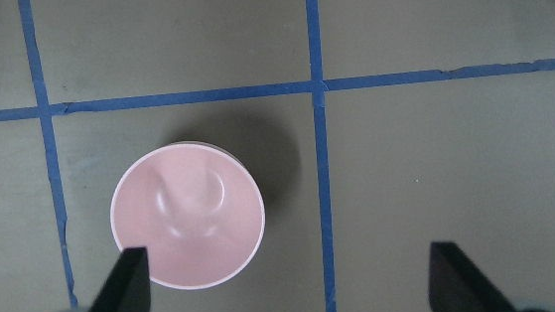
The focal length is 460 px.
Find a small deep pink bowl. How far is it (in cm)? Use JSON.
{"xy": [187, 202], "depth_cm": 40.7}
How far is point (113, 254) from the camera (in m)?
0.42
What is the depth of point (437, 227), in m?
0.42
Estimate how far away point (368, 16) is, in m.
0.38
